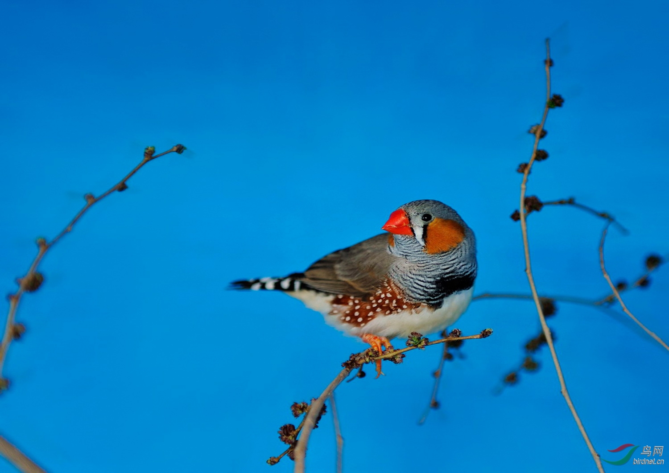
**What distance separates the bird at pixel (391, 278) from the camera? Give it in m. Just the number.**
0.34

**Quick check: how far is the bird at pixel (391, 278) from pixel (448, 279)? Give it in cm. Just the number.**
2

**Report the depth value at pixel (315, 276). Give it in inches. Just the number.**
14

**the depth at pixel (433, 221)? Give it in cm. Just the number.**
33

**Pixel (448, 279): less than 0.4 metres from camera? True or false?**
true

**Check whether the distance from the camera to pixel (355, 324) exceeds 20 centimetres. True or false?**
true

